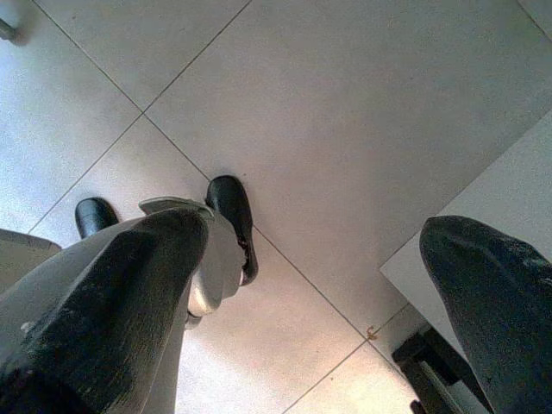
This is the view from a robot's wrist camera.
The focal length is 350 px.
* **depth reading for the point at (517, 298):** 0.064 m
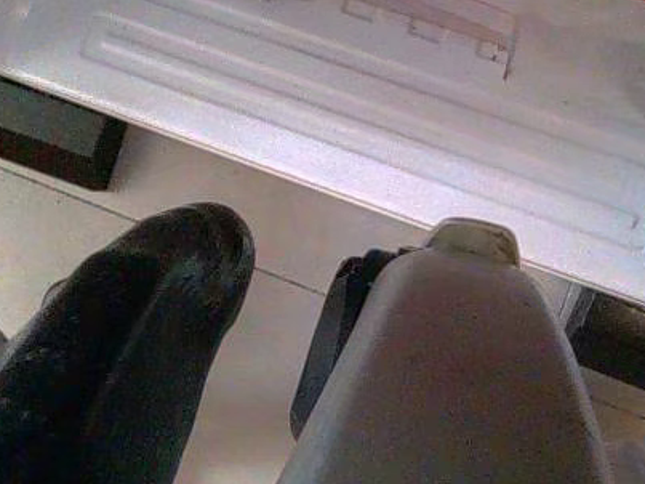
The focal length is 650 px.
* **depth reading for the point at (125, 377):** 0.068 m
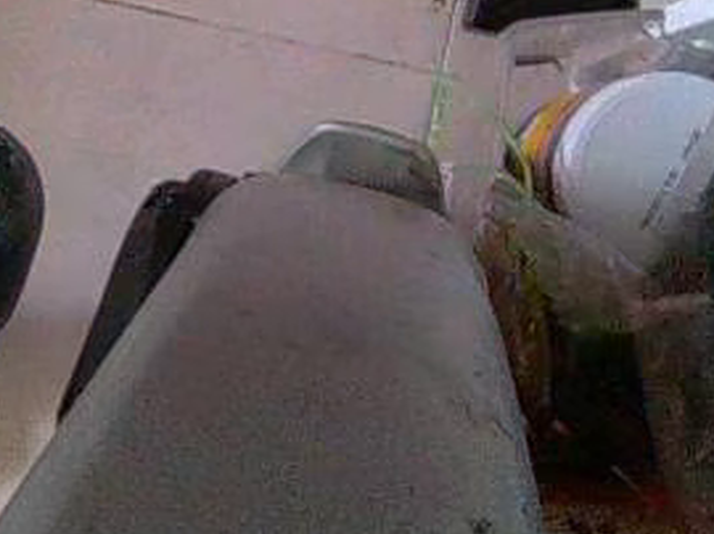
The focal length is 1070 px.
* **depth reading for the point at (268, 419):** 0.104 m
